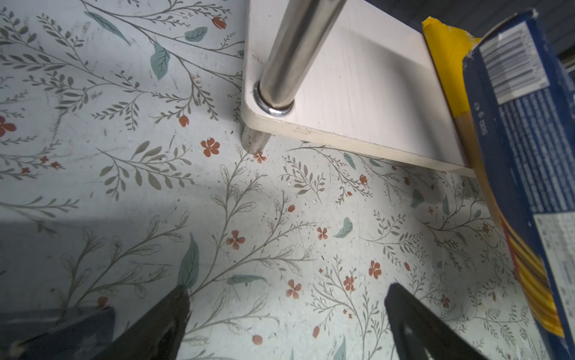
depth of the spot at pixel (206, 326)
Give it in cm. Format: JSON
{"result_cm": 13.8}
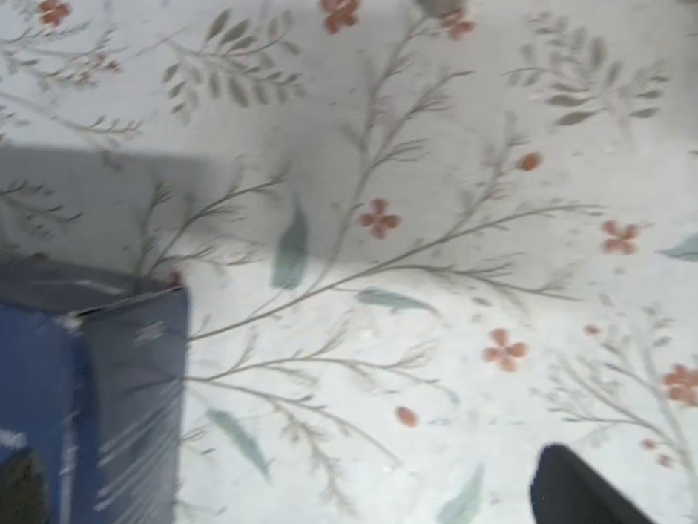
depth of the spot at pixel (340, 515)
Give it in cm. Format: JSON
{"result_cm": 20.3}
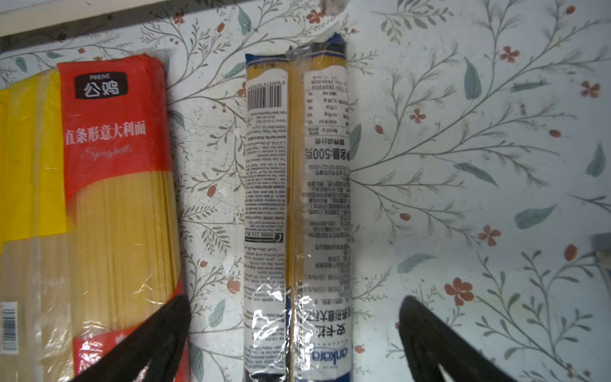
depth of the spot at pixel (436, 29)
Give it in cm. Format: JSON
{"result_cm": 18.7}
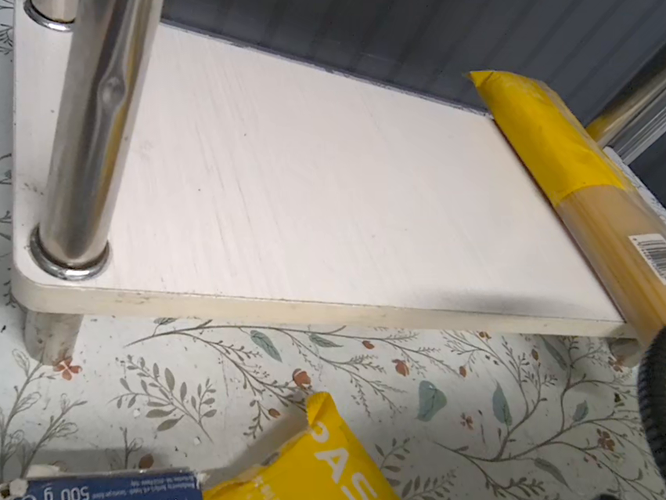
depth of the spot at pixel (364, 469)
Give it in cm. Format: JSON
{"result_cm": 23.6}
